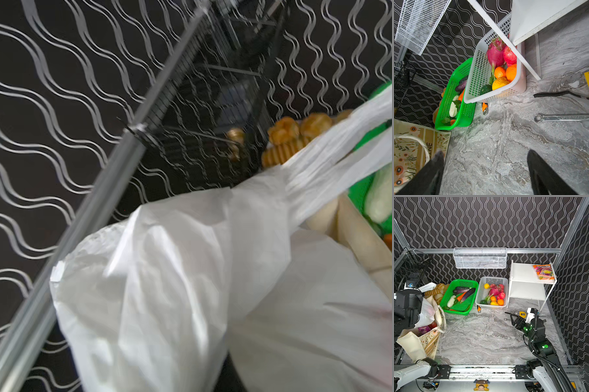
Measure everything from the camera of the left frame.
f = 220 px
Input: Which of these two is further from the camera: the surface at column 196, row 86, the surface at column 7, row 77?
Output: surface at column 196, row 86
Input: Which is farther away in this picture, the surface at column 167, row 359 or the surface at column 8, row 23?
Output: surface at column 8, row 23
Input: How far does the surface at column 259, row 12 lie from the point of view of this shot, in inches? Just the number.
Output: 15.7
Input: What's the depth to the surface at column 277, row 88, in inches? Just the number.
Output: 23.6
Input: distance camera the surface at column 9, row 145
Give it in inches. Just the number.
Output: 8.9
